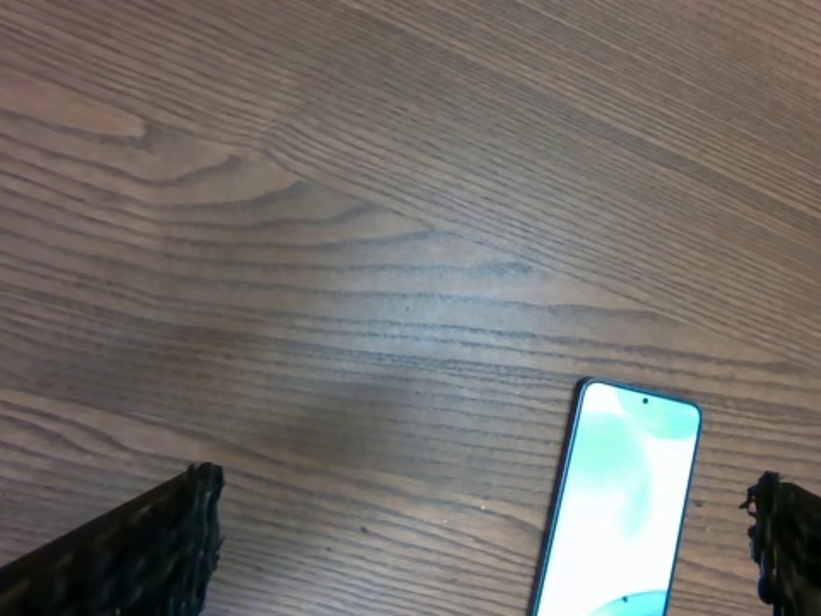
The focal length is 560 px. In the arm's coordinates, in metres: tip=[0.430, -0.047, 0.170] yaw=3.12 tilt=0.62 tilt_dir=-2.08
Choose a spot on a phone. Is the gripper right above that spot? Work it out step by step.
Phone: pixel (606, 570)
Spot straight below the gripper: (375, 407)
Offset right in the picture ≈ 0.119 m
Offset up in the picture ≈ -0.085 m
Picture right, in the arm's axes = (cos(yaw), sin(yaw)) = (cos(3.12), sin(3.12)) = (-1.000, 0.022)
Picture up, in the arm's axes = (-sin(yaw), cos(yaw)) = (-0.022, -1.000)
Move = offset right · picture right + offset up · picture up = 0.119 · (-1.000, 0.022) + (-0.085) · (-0.022, -1.000) = (-0.117, 0.088) m
Target = tip + move = (0.430, -0.047) + (-0.117, 0.088) = (0.313, 0.041) m
Distance to move = √((-0.117)² + 0.088²) = 0.146 m
Lined up (within 0.02 m)? 0.146 ≥ 0.02, so no
